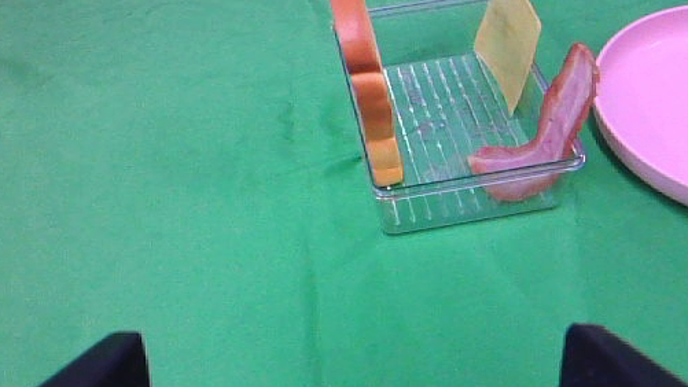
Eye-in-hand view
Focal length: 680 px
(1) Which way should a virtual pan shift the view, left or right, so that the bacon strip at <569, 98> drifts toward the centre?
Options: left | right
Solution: right
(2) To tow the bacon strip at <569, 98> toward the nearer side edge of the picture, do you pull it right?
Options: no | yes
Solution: yes
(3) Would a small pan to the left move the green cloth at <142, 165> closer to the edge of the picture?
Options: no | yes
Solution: no
